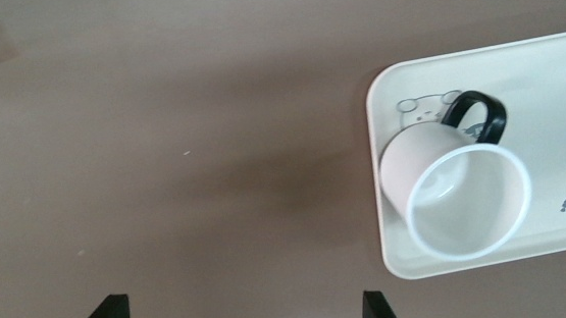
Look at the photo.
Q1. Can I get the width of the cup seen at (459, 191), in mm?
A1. 89 mm.

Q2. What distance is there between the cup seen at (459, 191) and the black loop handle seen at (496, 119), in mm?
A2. 110 mm.

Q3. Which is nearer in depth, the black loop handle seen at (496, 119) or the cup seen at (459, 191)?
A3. The black loop handle.

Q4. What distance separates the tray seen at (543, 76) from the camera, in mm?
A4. 353 mm.

